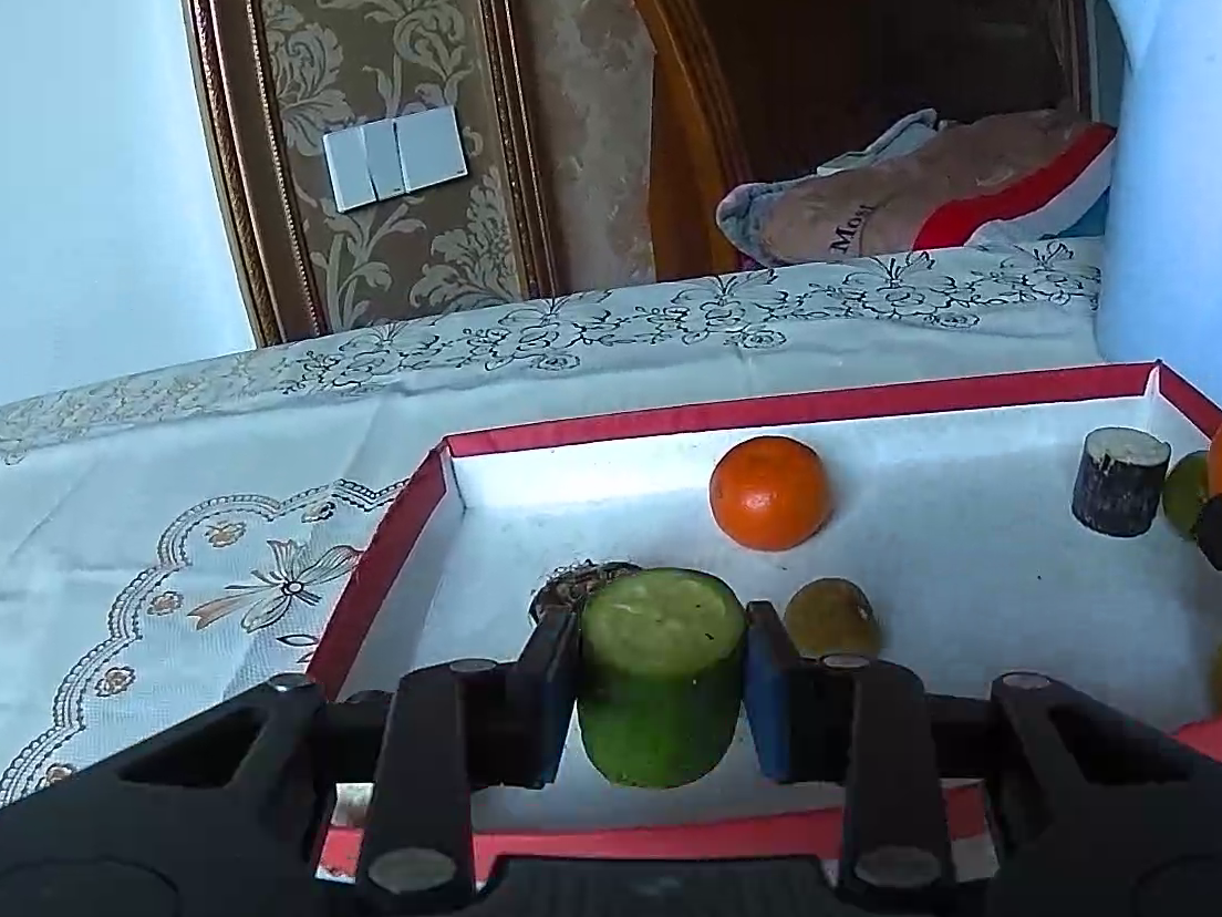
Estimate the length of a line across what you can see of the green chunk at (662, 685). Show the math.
Physical size ~ 4.1 cm
Endpoints: (662, 790), (664, 568)
Apparent size = sqrt((664 - 662)**2 + (790 - 568)**2) = 222 px
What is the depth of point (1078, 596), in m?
0.249
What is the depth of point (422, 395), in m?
0.472
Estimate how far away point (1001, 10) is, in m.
2.001
